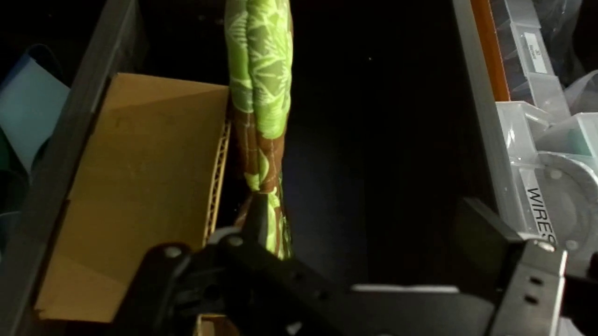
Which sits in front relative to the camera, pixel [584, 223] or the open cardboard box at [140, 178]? That would be the open cardboard box at [140, 178].
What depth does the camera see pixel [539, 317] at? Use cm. The camera is 7.5 cm from pixel [539, 317].
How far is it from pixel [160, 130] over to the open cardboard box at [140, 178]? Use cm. Estimated: 4.0 cm.
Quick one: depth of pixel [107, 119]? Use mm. Approximately 272 mm.
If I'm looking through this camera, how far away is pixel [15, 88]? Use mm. Approximately 388 mm.
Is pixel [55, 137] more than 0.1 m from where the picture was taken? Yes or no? yes
